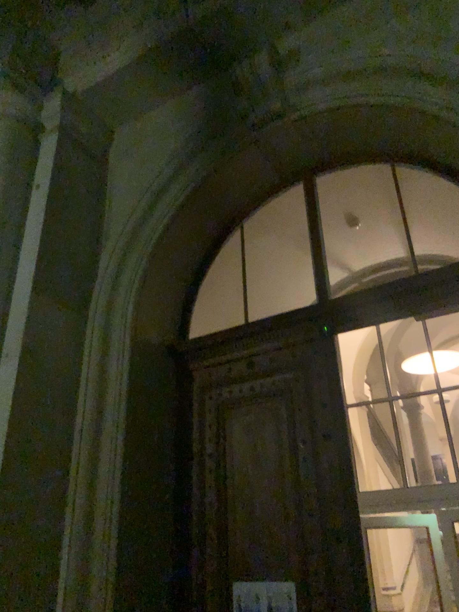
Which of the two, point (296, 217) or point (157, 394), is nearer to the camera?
point (157, 394)

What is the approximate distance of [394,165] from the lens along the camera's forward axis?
147 inches

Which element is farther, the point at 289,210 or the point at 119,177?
the point at 289,210

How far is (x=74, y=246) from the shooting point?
155 inches

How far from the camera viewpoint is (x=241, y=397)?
3635mm

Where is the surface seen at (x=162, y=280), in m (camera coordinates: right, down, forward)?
(-0.51, -0.16, 3.99)

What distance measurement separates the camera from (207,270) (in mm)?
4652

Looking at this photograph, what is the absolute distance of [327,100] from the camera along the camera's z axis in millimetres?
3441

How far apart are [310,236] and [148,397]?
166cm

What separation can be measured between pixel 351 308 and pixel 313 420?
757 mm

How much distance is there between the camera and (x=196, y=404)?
3793 mm

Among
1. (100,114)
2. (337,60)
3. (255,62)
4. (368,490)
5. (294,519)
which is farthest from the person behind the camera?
(100,114)

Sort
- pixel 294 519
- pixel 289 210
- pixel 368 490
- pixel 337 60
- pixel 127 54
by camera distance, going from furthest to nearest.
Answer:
pixel 289 210 > pixel 127 54 > pixel 337 60 > pixel 294 519 > pixel 368 490

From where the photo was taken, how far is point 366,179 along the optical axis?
13.9 feet

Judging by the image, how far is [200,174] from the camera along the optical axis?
3900 mm

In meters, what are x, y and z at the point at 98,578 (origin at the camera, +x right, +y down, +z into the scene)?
(-0.74, 1.59, 2.92)

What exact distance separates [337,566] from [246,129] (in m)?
2.92

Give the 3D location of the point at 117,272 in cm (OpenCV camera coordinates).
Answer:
(-85, -21, 391)

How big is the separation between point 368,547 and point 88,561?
5.21ft

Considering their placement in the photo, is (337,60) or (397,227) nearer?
(337,60)

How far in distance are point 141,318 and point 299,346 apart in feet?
3.86

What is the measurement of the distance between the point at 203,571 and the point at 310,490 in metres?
0.89

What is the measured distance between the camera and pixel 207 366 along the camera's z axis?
3840mm
